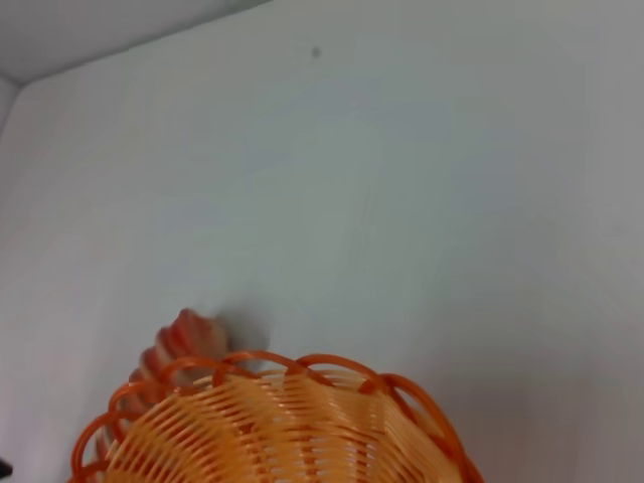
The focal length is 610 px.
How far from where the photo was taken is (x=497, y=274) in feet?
0.93

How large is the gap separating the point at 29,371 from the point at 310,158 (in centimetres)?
33.3

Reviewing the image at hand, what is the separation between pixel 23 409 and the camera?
524 mm

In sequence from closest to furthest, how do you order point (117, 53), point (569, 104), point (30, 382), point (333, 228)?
point (569, 104)
point (333, 228)
point (30, 382)
point (117, 53)

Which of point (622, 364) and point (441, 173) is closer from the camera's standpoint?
point (622, 364)

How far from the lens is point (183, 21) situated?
54.3cm

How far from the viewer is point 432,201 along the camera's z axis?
0.32 meters

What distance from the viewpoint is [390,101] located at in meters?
0.36

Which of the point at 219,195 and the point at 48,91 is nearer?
the point at 219,195

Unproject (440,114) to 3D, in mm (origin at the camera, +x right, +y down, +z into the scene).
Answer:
(61, -71, 335)

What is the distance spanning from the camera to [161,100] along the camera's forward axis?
0.54 metres

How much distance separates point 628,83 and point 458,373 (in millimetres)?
150

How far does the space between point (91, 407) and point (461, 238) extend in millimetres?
317

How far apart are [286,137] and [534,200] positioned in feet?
0.62

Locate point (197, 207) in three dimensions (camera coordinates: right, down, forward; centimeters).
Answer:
(-9.7, -2.6, 45.3)

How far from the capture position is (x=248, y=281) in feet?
1.29

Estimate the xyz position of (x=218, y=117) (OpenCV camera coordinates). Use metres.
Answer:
(-0.085, -0.097, 0.474)

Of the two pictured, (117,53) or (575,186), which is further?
(117,53)

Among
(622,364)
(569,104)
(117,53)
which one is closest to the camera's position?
(622,364)

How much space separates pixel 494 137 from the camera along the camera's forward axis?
1.010ft

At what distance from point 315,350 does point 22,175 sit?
49.3 centimetres

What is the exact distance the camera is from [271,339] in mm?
363

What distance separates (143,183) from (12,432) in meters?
0.24
